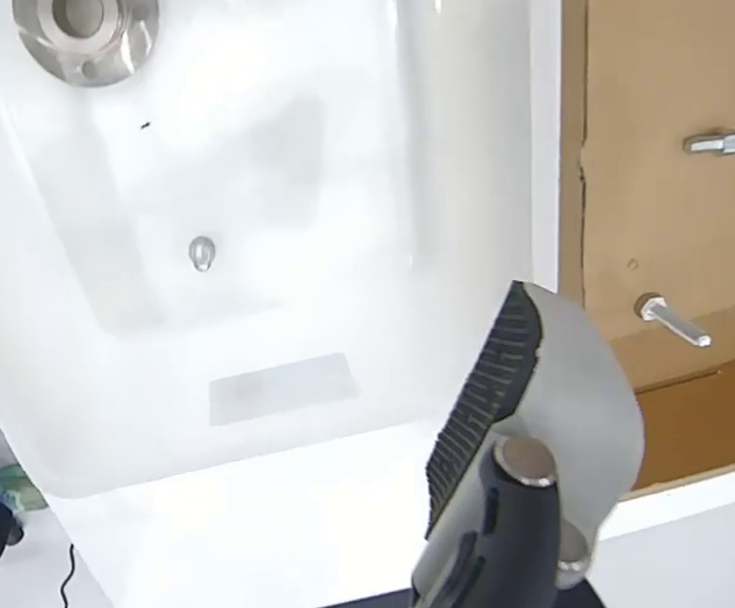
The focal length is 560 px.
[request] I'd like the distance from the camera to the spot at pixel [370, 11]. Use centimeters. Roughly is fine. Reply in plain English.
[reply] Relative to the camera, the spot at pixel [370, 11] sits at a depth of 23 cm.
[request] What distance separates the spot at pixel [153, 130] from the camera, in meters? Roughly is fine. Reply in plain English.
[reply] The spot at pixel [153, 130] has a depth from the camera of 0.23 m.
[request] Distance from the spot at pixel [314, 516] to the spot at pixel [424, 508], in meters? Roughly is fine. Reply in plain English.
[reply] The distance from the spot at pixel [424, 508] to the spot at pixel [314, 516] is 0.07 m.
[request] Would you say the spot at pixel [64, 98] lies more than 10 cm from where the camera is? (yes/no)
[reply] Yes.
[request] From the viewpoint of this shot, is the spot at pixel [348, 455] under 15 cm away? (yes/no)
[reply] No.
